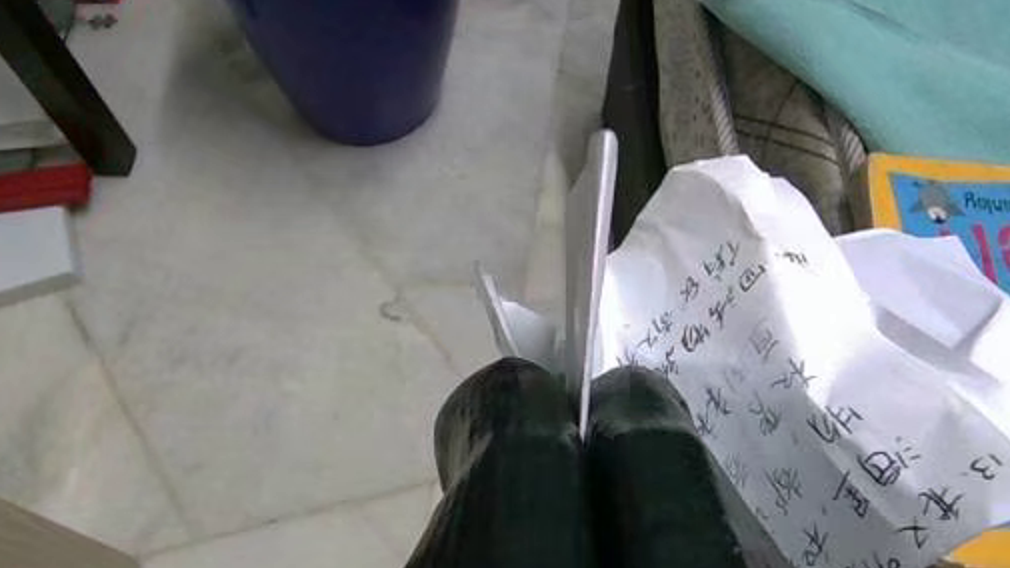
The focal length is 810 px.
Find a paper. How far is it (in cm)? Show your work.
Position in the image: (887, 431)
Endpoints: (668, 177), (978, 530)
Size in pixels = √((978 - 668)² + (530 - 177)²) = 470 px
Real size ≈ 6.2 cm
Distance from the camera = focal length · real size / size in pixels = 810 · 6.2 / 470 = 10.7 cm
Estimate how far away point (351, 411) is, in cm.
81.8
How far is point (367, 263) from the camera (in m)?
0.888
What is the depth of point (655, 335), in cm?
11.5
